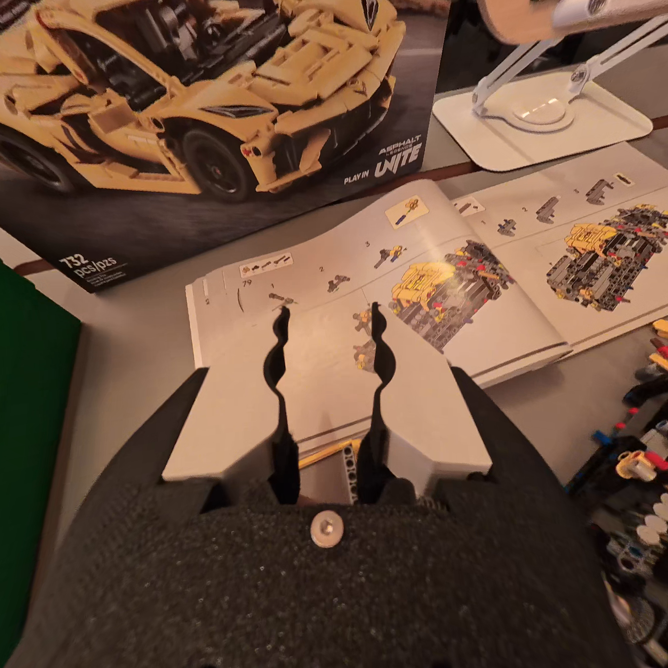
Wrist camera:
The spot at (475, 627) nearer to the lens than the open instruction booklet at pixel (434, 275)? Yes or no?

yes

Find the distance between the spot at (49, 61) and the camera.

15.9 centimeters

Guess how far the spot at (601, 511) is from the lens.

17.6 centimeters

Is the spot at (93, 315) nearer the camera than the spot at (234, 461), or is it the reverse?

the spot at (234, 461)

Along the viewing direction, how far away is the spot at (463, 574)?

4.5 centimeters

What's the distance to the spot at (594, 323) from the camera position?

22.9 centimeters

